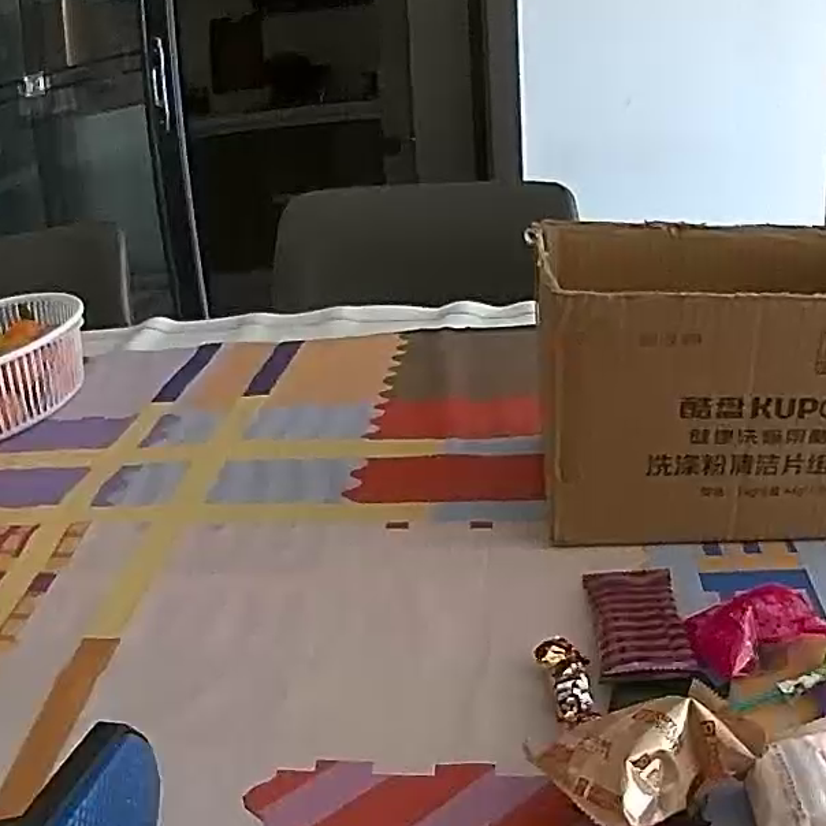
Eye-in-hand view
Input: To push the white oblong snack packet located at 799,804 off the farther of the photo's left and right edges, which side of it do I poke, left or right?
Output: right
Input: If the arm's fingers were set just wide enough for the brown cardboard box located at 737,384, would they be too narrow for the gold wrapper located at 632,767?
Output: no
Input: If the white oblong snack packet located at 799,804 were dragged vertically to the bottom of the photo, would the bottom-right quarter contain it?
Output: yes
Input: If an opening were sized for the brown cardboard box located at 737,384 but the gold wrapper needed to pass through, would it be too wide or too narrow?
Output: too wide
